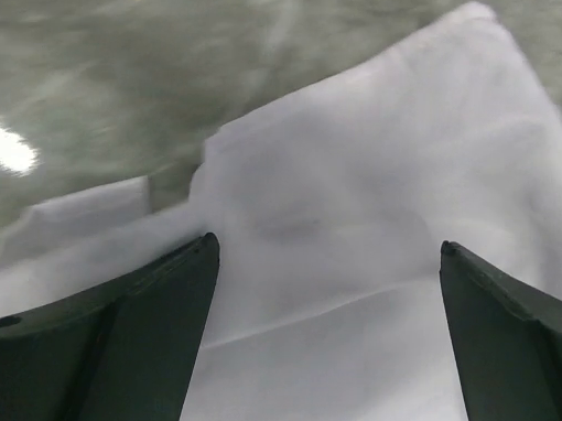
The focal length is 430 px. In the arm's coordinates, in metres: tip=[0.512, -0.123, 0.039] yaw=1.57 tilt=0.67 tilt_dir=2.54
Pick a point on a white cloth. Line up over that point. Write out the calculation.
White cloth: at (332, 193)
Where the gripper would land: (305, 221)
Offset right in the image ≈ 0.011 m
Offset up in the image ≈ 0.011 m
Image right, in the arm's axes = (cos(yaw), sin(yaw)) = (cos(1.57), sin(1.57)) = (0.001, 1.000)
Image up, in the arm's axes = (-sin(yaw), cos(yaw)) = (-1.000, 0.001)
Move = offset right · image right + offset up · image up = 0.011 · (0.001, 1.000) + 0.011 · (-1.000, 0.001) = (-0.011, 0.011) m
Target = tip + move = (0.512, -0.123) + (-0.011, 0.011) = (0.501, -0.112) m
Distance to move = √((-0.011)² + 0.011²) = 0.016 m
Lined up before the move (within 0.02 m)? 0.016 < 0.02, so yes
